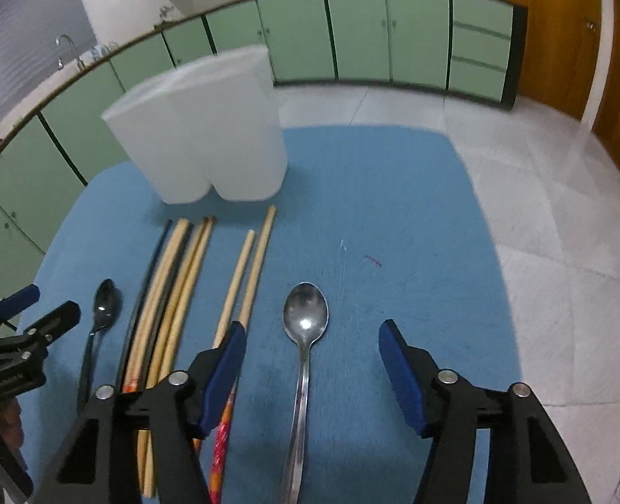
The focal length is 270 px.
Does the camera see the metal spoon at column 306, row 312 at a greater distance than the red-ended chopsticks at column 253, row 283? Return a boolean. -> False
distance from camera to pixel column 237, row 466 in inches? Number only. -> 4.4
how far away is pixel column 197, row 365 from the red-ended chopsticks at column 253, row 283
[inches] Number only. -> 3.9
